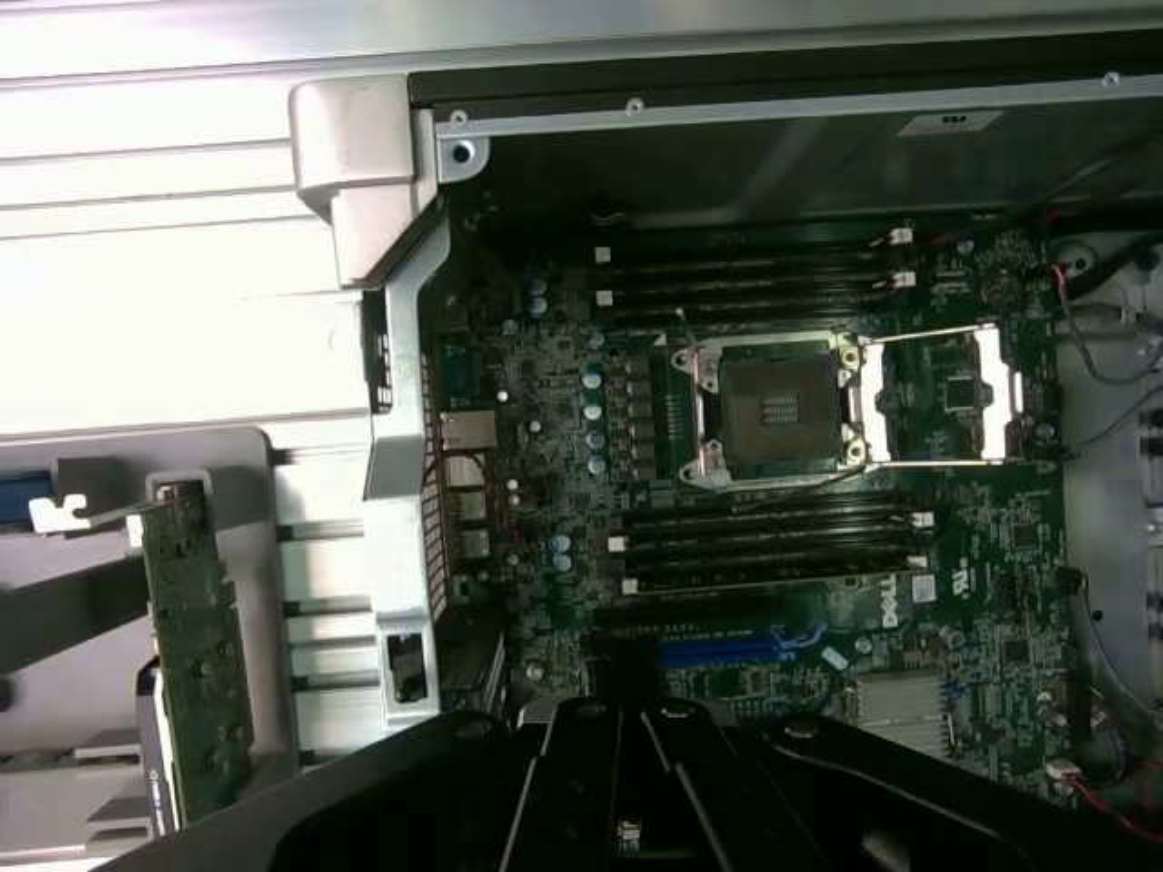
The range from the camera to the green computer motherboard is 35 centimeters.
